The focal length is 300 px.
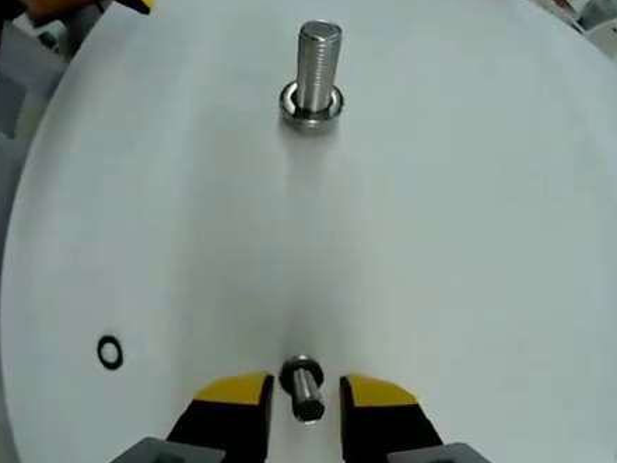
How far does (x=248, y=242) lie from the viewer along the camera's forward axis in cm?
14.7

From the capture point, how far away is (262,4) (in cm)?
21.2

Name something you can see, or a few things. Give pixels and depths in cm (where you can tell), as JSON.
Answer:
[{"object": "small bolt", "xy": [301, 386]}, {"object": "large bolt", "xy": [318, 69], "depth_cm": 12.5}, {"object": "loose washer", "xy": [111, 351], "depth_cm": 12.4}]

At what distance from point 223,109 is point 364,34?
5.34 inches

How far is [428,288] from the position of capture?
14.6 centimetres

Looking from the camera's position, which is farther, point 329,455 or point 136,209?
point 136,209

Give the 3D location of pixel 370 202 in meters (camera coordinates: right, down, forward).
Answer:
(0.033, -0.016, 0.158)

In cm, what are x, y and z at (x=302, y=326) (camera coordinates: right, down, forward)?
(-0.2, 4.5, 13.7)

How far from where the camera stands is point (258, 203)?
15.3 cm

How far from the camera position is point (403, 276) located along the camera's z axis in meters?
0.147

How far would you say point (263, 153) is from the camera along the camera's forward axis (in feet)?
0.533

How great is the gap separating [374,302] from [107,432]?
168mm

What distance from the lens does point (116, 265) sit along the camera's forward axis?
139mm

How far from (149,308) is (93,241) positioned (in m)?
0.057

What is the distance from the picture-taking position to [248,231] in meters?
0.149

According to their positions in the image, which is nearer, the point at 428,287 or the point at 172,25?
the point at 428,287

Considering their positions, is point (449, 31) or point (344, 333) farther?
point (449, 31)

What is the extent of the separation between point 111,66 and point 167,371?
0.798ft
